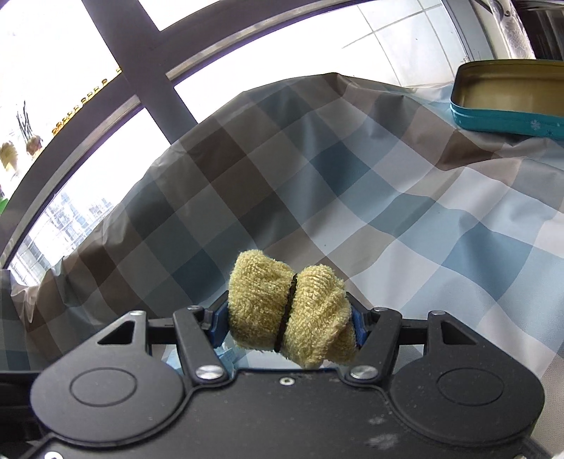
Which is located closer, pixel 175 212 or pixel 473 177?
pixel 473 177

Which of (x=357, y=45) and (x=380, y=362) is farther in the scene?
(x=357, y=45)

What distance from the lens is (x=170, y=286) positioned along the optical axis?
0.340 metres

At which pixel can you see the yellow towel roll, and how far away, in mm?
(293, 311), 109 mm

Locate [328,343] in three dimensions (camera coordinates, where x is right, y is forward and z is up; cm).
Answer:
(1.6, 9.7, -4.4)

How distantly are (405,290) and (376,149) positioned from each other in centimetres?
22.2

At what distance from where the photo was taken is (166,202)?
1.095 ft

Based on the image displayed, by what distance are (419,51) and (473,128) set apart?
817 mm

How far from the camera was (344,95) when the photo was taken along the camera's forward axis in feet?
1.226

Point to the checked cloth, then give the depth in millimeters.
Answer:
(423,230), 230 millimeters

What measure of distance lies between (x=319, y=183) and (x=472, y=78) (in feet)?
1.127

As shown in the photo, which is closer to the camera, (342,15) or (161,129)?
(161,129)

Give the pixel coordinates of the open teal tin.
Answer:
[508, 95]

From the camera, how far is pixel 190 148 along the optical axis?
0.344 metres

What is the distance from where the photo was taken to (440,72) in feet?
2.687

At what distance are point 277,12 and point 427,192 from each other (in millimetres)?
526

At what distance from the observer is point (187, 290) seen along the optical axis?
0.344 m

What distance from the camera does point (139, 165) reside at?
527 millimetres

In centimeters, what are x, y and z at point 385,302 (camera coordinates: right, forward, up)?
(7.8, 19.9, -5.6)

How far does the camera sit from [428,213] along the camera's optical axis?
24.3cm
